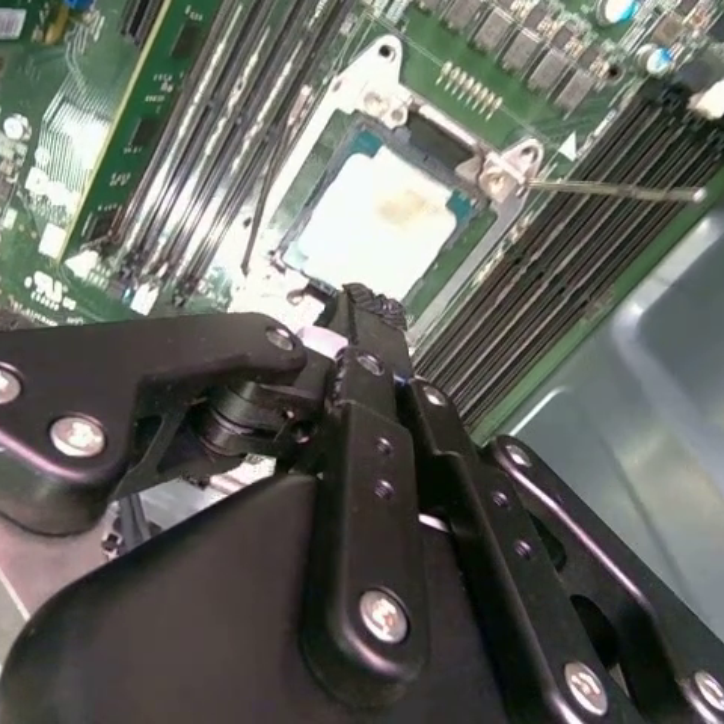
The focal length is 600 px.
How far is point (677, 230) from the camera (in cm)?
20.3
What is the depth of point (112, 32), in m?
0.18
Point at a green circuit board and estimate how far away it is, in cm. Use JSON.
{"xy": [23, 213], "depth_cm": 21.5}
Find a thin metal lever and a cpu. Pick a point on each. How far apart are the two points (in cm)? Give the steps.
Thin metal lever: pixel (610, 187), depth ~ 19.4 cm
Cpu: pixel (370, 228), depth ~ 20.1 cm
Offset across the image ~ 7.9 cm
Depth offset = 20.1 - 19.4 = 0.7 cm
Distance = sqrt(offset across the image**2 + depth offset**2) = sqrt(7.9**2 + 0.7**2) = 7.9 cm
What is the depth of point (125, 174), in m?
0.19
